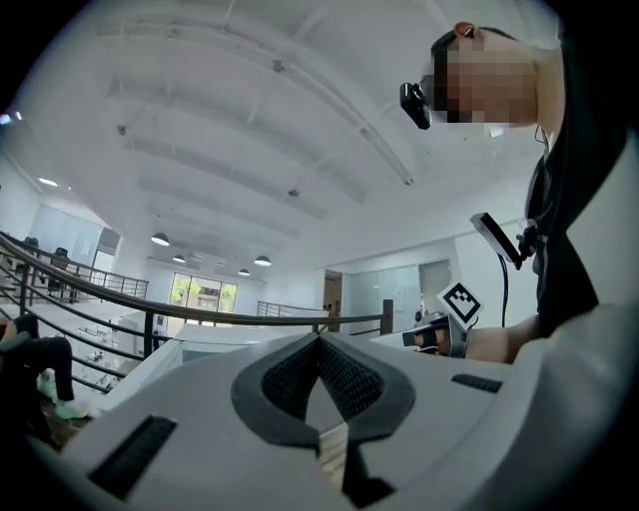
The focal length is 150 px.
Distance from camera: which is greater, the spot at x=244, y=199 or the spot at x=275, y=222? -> spot at x=275, y=222
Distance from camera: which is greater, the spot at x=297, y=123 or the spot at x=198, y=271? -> spot at x=198, y=271
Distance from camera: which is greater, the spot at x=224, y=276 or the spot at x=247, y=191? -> spot at x=224, y=276
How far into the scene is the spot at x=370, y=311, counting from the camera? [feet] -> 15.1
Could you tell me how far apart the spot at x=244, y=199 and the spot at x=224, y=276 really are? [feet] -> 12.0
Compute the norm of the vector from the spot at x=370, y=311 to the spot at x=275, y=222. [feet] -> 13.9
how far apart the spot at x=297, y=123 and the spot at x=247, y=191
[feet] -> 7.0
